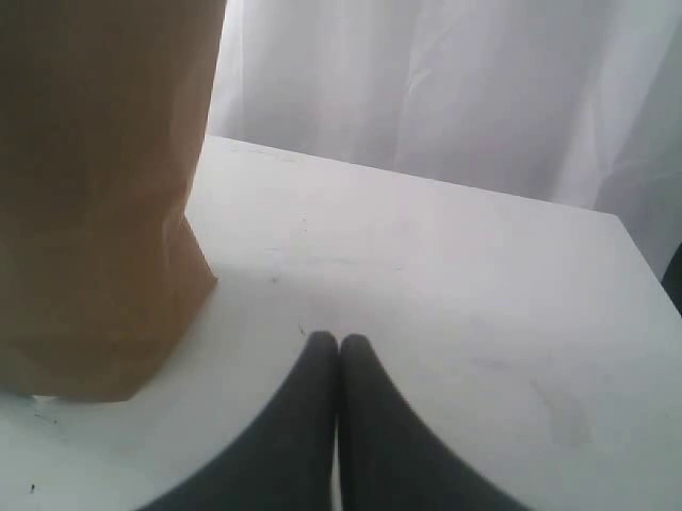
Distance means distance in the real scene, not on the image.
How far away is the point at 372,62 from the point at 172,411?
0.567m

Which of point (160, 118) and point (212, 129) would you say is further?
point (212, 129)

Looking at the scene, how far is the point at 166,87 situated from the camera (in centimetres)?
27.1

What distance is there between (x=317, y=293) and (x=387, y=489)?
40.8cm

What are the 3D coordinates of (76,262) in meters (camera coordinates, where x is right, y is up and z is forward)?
(-0.145, -0.016, 0.292)

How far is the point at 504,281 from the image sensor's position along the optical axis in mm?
525

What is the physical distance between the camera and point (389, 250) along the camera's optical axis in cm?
55.1

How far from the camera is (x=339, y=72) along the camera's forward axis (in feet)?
2.516

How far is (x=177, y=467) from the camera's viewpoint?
0.304 metres

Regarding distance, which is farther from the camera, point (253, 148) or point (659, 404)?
point (253, 148)

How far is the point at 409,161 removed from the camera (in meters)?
0.812

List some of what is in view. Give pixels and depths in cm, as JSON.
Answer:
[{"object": "white curtain", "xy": [425, 85], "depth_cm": 75.2}]

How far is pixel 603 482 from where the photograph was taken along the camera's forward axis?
0.329 metres

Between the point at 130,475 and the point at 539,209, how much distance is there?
57.4 cm

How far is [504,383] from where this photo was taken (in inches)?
15.61

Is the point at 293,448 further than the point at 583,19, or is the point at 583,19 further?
the point at 583,19

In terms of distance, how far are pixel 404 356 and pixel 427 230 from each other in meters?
0.223

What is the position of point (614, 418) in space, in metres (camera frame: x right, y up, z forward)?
(0.196, -0.132, 0.378)
